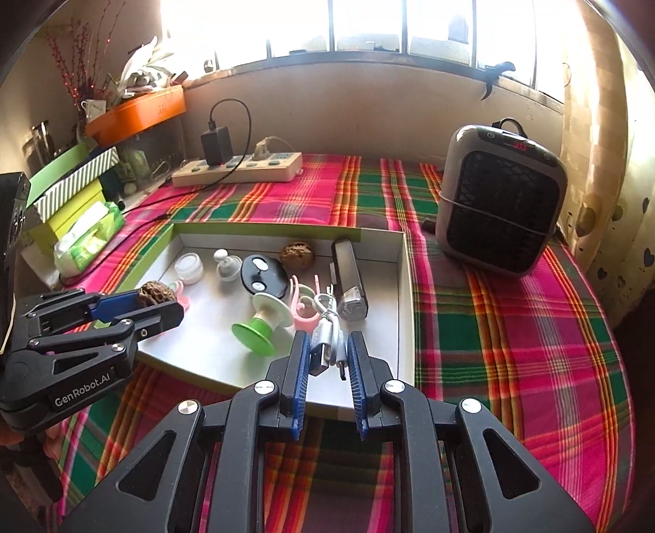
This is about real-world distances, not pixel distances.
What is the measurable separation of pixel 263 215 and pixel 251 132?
321 millimetres

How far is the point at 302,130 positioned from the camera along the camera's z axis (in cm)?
46.2

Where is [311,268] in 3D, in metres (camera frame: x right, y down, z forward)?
(-0.013, -0.006, 0.224)

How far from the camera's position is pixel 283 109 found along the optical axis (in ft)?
1.441

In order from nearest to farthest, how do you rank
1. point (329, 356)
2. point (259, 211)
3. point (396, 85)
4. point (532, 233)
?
point (329, 356) → point (532, 233) → point (259, 211) → point (396, 85)

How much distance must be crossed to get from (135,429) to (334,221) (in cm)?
28.0

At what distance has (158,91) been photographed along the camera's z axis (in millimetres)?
331

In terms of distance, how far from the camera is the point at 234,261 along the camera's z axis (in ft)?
0.690

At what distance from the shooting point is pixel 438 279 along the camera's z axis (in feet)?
0.694

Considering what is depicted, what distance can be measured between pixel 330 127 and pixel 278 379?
493 millimetres

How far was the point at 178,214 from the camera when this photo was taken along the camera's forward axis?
32.5 cm

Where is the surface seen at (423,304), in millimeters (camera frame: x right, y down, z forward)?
(80, 24, 194)

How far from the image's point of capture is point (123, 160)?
15.43 inches

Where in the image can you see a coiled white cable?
(326, 328)

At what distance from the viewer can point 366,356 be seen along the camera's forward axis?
94 mm

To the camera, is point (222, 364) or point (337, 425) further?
point (222, 364)

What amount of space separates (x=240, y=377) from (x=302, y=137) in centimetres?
47.7

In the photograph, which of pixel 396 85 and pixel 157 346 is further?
pixel 396 85
